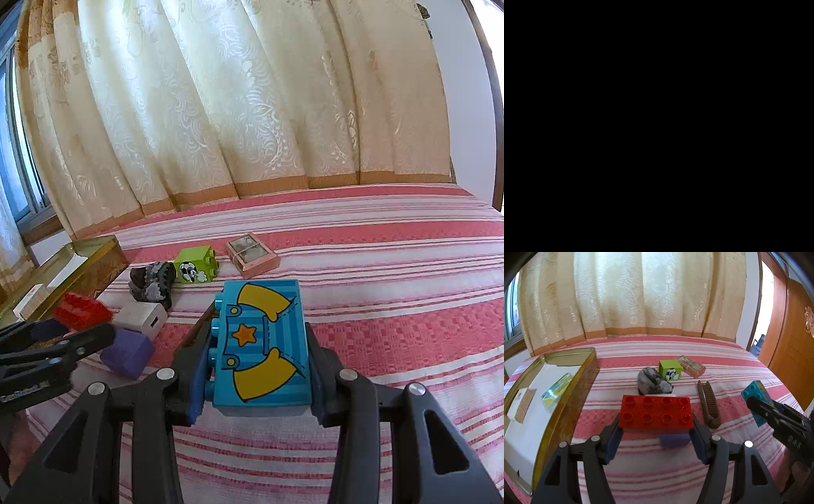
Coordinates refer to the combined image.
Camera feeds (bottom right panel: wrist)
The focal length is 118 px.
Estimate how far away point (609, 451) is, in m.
0.07
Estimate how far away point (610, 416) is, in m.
0.16
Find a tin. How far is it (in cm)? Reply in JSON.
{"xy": [567, 391], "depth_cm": 12.7}
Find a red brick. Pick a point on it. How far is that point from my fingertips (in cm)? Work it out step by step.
Where the fingertips would meet: pixel (655, 415), depth ≈ 13.1 cm
Red brick: pixel (656, 414), depth ≈ 9.4 cm
Ahead = object depth − fingertip depth = 9.4 − 13.1 = -3.7 cm
Right of the fingertips ≈ 0.1 cm
Down from the fingertips ≈ -1.1 cm
Straight-line distance = √(ahead² + right² + down²) = √((-3.7)² + 0.1² + (-1.1)²) = 3.9 cm
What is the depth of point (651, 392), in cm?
18.0
